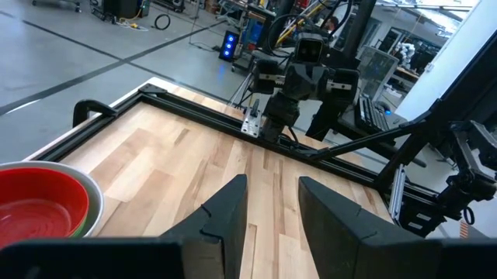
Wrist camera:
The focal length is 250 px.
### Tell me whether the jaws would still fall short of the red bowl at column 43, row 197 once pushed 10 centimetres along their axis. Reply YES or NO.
YES.

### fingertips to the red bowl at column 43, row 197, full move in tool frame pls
Left 0.28 metres, down 0.12 metres, forward 0.18 metres.

